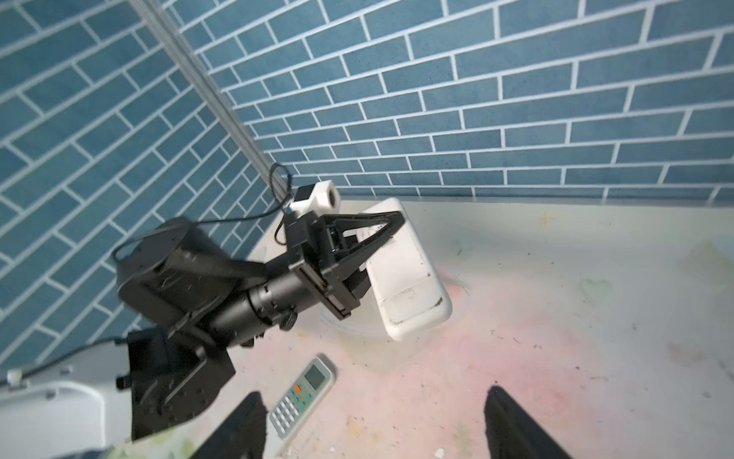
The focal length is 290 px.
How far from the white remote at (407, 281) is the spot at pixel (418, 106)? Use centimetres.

37.9

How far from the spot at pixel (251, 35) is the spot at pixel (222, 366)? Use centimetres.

55.6

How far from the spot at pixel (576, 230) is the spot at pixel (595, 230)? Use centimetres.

2.4

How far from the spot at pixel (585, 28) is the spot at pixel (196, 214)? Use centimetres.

78.4

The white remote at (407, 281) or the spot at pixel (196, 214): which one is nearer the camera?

white remote at (407, 281)

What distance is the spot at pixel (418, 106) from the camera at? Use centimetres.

51.7

